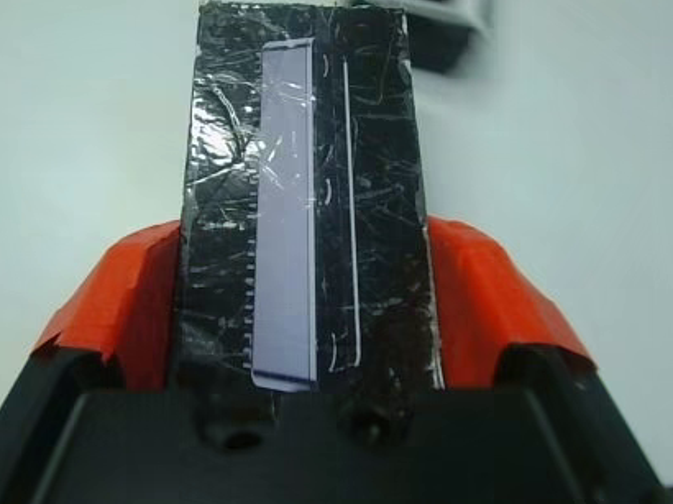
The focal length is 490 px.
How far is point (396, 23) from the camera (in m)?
0.140
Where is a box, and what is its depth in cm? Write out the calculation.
Position in the image: (306, 294)
Opposite edges: (184, 199), (424, 207)
Span in the image = √((424 − 184)² + (207 − 199)²) = 240 px
True span ≈ 5.8 cm
Depth = focal length × true span / span in the image = 490 × 5.8 / 240 = 11.8 cm
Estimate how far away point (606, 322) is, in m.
0.144
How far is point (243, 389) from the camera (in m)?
0.101
